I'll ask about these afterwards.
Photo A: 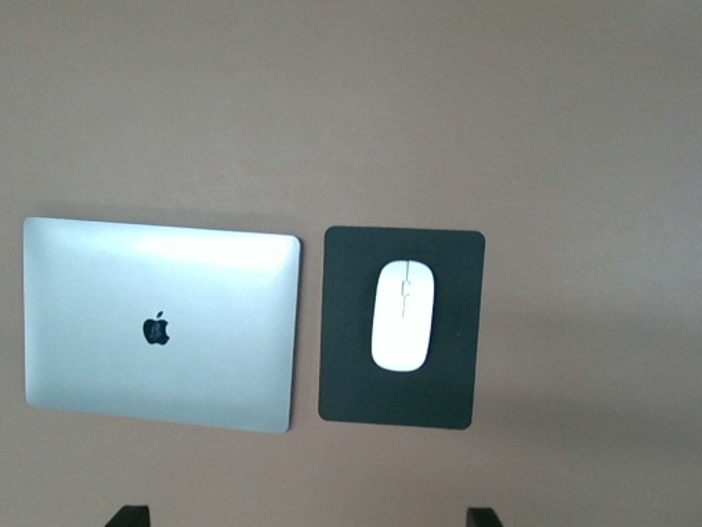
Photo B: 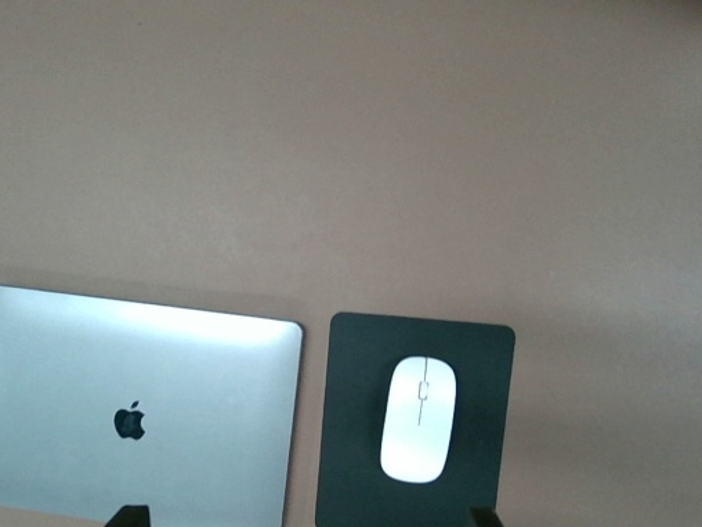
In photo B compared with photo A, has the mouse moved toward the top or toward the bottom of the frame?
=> toward the bottom
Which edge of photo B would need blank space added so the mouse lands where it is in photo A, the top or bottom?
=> bottom
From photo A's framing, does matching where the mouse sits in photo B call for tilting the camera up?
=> yes
